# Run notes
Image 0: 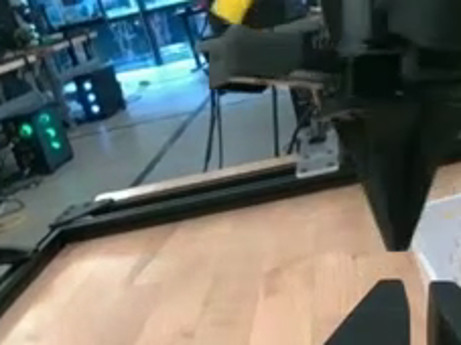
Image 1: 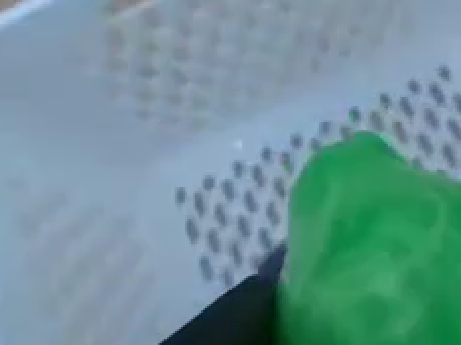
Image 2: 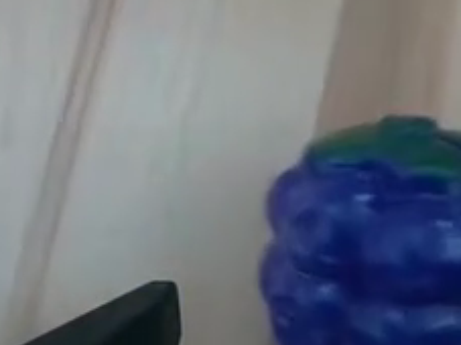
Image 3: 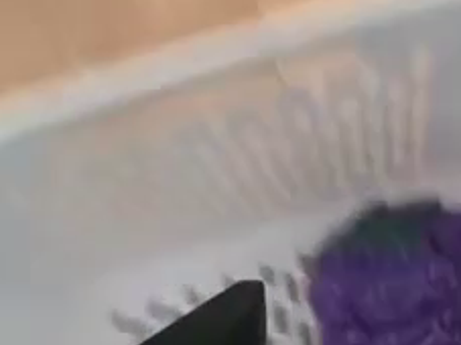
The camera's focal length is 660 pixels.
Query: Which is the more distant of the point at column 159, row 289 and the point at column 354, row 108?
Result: The point at column 159, row 289
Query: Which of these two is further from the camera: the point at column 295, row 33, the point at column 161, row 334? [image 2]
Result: The point at column 295, row 33
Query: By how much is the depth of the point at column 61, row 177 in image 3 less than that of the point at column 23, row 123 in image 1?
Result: 0.038 m
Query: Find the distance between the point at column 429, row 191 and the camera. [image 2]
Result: 0.087 m
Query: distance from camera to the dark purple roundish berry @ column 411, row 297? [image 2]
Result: 0.086 m
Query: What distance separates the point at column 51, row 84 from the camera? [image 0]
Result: 4.907 m
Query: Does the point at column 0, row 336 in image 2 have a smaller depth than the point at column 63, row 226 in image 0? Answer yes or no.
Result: Yes
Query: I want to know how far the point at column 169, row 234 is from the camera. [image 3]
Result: 0.180 m
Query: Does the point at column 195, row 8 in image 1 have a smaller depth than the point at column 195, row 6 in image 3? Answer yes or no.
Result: Yes
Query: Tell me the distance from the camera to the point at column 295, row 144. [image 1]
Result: 0.223 m
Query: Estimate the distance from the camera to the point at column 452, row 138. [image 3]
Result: 0.159 m
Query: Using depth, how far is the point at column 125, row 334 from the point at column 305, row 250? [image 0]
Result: 0.172 m
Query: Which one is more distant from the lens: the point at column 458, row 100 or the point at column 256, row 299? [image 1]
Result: The point at column 458, row 100
